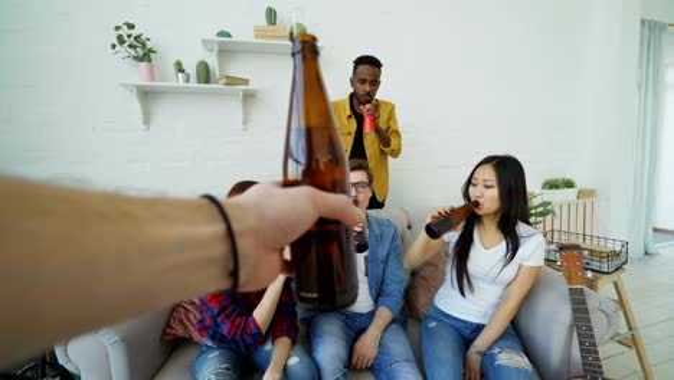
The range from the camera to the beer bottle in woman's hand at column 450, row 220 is 1.40 meters.
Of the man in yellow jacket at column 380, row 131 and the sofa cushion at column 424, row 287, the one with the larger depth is the man in yellow jacket.
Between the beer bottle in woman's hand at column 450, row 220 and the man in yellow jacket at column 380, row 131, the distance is 0.86 meters.
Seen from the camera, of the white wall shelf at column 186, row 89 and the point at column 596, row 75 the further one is the point at column 596, row 75.
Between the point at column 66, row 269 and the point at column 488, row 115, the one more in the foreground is the point at column 66, row 269.
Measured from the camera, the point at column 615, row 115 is 3.19 meters away.
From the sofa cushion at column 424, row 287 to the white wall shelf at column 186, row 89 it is 1.65 meters.
